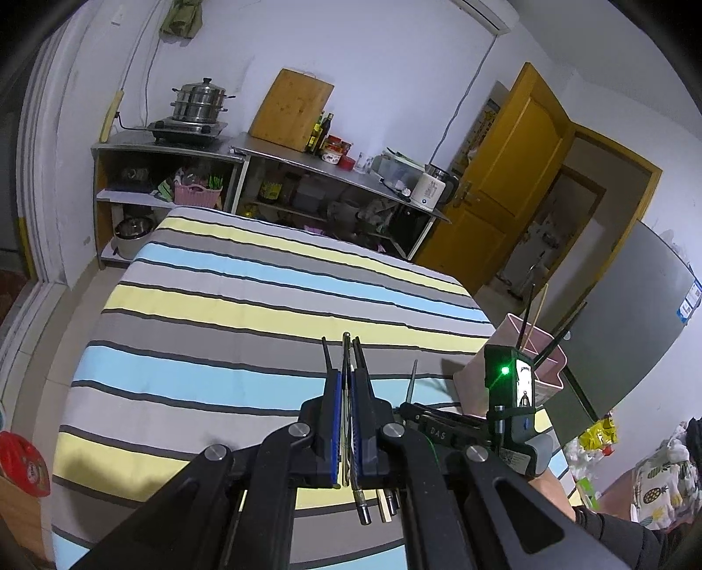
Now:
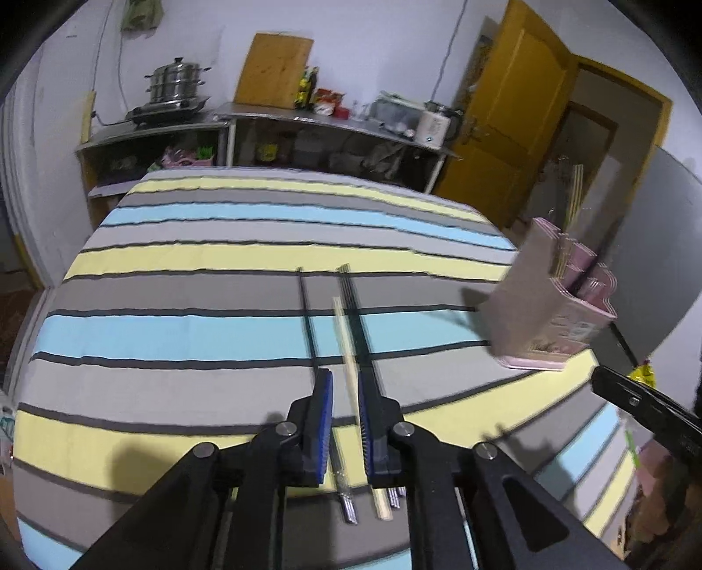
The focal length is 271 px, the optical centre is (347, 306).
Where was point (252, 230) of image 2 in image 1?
[283, 296]
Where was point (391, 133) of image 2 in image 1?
[390, 190]
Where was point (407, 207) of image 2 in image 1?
[403, 280]
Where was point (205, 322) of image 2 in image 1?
[255, 376]
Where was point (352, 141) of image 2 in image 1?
[351, 192]
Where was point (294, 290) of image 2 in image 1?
[321, 356]
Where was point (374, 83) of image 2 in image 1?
[380, 138]
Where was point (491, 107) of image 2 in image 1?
[486, 173]
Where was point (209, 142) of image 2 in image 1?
[221, 173]
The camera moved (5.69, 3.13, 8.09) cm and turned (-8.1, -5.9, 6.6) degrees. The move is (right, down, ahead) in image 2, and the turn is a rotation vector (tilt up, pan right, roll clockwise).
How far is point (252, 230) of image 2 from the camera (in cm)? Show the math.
In image 1: (283, 296)
Lens distortion: too large to triangulate
Estimated depth ≈ 30.5 cm
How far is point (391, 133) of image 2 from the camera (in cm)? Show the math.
In image 1: (390, 190)
Lens distortion: too large to triangulate
Estimated depth ≈ 113.0 cm
